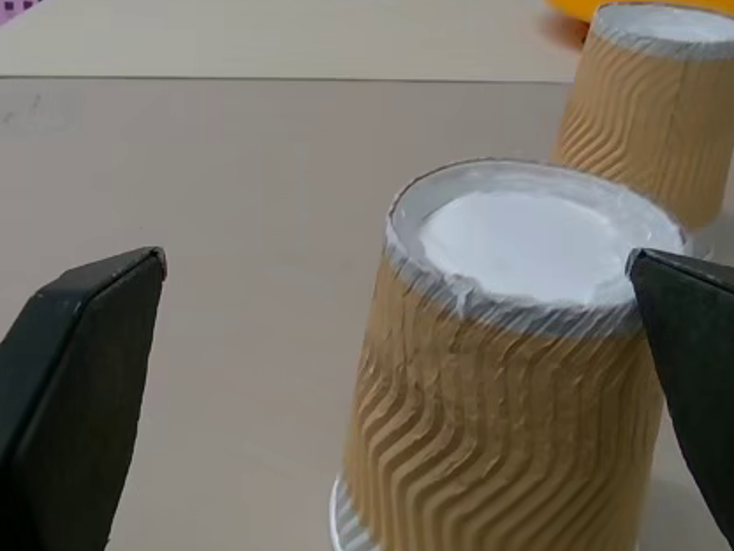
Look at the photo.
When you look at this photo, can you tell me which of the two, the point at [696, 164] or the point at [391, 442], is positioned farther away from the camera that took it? The point at [696, 164].
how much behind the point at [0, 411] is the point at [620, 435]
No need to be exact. 0.06 m.
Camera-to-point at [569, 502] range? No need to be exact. 0.12 m.
